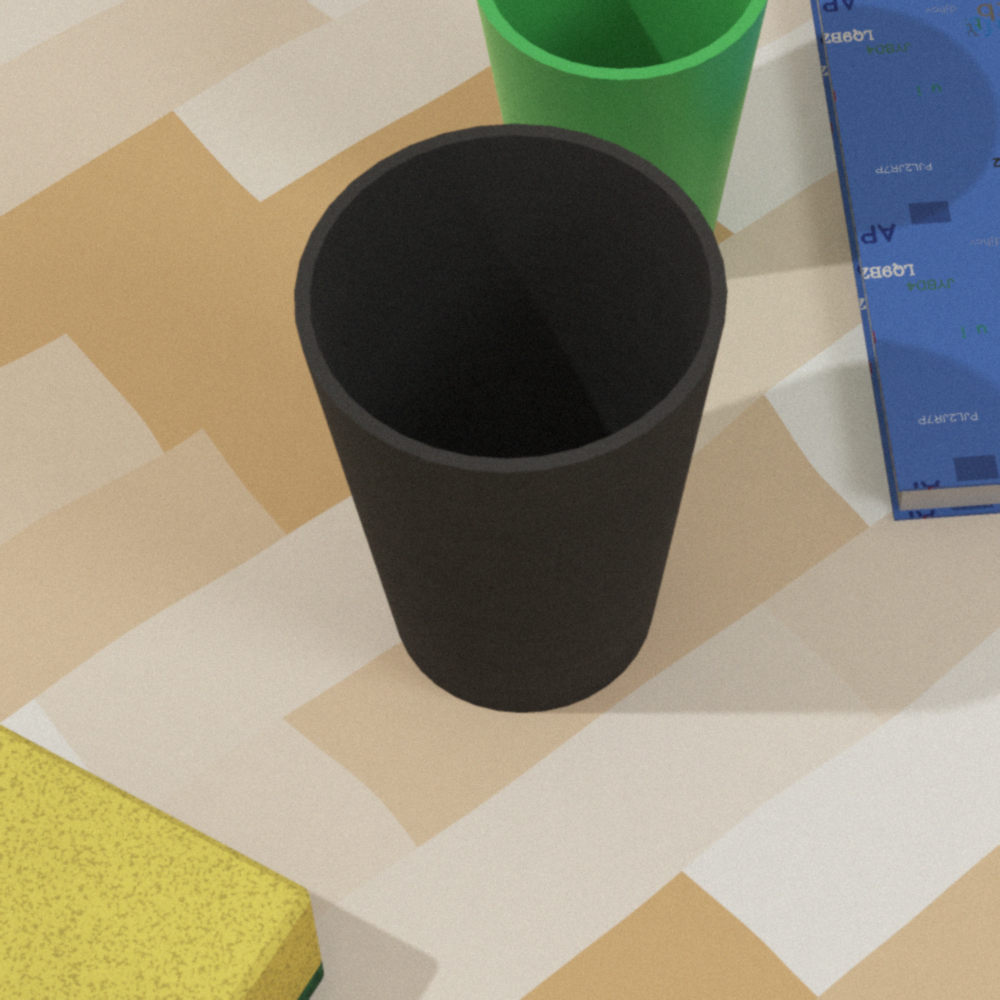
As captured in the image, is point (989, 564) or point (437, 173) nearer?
point (437, 173)

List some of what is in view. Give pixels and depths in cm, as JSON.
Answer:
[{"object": "cup", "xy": [509, 357], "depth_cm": 65.0}]

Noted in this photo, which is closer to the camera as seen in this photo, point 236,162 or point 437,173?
point 437,173

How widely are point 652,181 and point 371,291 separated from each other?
0.062 metres

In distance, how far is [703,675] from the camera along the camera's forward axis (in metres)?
0.662

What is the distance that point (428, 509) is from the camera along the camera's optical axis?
0.578 meters

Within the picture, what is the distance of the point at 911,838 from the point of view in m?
0.639

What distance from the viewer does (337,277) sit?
1.961 ft

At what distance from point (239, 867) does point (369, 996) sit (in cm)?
4.6

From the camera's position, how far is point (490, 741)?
2.148ft

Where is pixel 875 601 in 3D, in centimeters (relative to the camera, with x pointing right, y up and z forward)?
(8.2, -2.2, 67.1)

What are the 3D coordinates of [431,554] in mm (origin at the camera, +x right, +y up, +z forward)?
(-13, -11, 597)

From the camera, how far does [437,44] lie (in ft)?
2.501

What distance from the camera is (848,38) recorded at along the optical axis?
0.742 meters

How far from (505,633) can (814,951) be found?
3.59 inches

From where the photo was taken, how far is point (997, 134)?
72.5 cm

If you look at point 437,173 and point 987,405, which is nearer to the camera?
point 437,173

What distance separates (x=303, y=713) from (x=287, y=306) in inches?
4.31
